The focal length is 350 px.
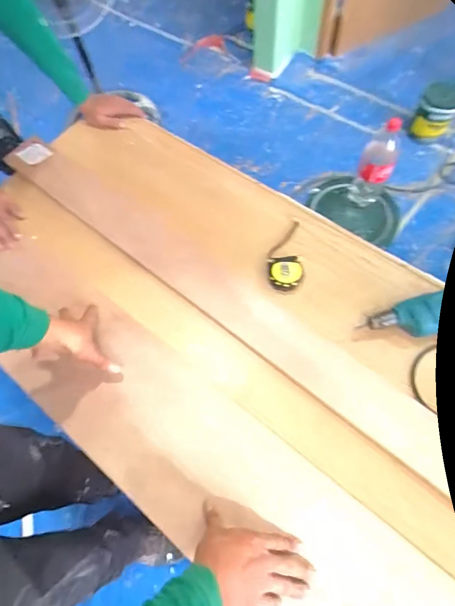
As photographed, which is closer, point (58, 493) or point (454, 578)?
point (454, 578)

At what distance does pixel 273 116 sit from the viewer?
1.834 meters

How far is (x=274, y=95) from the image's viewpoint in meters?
1.947

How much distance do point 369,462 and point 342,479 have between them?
0.176 ft

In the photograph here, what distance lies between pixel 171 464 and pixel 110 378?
0.631ft

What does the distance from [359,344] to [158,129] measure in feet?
2.411

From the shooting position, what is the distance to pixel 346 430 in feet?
1.993

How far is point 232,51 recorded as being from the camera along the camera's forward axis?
2017 mm

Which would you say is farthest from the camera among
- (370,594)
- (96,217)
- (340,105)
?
(340,105)

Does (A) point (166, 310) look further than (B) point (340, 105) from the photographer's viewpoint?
No

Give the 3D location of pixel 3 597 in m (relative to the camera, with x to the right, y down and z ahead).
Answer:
(-0.295, 0.387, 0.458)

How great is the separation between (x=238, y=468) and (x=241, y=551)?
0.142 metres

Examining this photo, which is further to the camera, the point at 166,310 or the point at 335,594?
the point at 166,310

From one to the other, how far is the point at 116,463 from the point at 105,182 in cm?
63.9

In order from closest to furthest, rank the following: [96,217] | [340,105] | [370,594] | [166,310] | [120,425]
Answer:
[370,594], [120,425], [166,310], [96,217], [340,105]

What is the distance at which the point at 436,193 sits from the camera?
1.566 meters

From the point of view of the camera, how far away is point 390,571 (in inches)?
20.13

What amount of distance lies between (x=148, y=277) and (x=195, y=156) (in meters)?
0.358

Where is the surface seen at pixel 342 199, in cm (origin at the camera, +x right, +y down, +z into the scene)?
(40.3, -36.0, 121.5)

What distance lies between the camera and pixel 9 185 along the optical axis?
33.13 inches

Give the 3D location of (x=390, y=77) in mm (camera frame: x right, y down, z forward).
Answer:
(988, -1365, 2110)

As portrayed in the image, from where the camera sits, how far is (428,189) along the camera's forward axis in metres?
1.629

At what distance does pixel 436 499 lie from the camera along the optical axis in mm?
555
